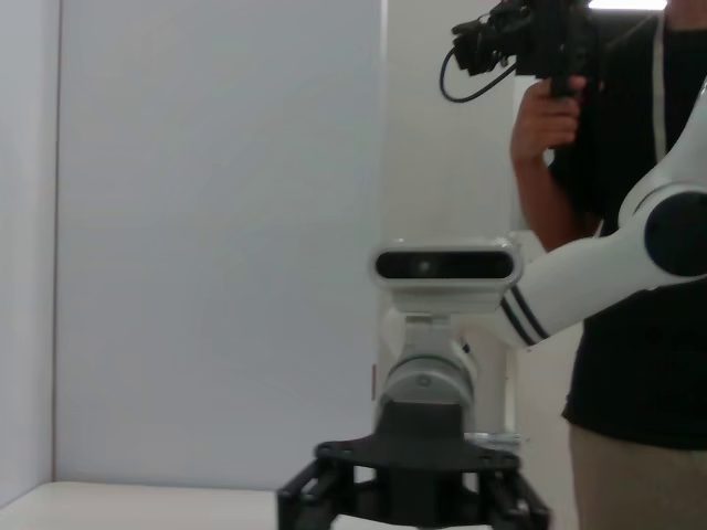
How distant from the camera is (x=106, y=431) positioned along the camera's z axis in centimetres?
81.3

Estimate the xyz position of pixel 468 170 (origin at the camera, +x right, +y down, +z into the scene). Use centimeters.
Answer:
(27.4, -21.9, 150.7)

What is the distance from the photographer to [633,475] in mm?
850

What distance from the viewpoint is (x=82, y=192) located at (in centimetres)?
81.2

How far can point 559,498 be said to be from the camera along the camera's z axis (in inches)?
57.23

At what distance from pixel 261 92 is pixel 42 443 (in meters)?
0.48

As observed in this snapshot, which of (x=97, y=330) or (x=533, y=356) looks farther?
(x=533, y=356)

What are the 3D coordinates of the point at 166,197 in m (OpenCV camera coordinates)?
(-0.214, -0.085, 0.803)

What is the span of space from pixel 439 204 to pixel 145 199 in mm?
826

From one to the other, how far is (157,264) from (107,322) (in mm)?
93

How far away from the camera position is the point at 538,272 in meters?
0.57

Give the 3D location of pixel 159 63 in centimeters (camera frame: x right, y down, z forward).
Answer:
(-22.0, -24.2, 80.1)

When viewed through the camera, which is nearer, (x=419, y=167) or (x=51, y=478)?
(x=51, y=478)

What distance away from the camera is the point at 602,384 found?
2.839 ft

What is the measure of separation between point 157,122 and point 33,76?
0.456 ft

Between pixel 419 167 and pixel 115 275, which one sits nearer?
pixel 115 275

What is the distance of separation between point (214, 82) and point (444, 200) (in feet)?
2.63

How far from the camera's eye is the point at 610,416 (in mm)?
858

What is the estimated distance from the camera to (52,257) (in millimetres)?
804

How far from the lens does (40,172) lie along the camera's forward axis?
2.558ft

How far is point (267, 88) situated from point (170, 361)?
13.49 inches
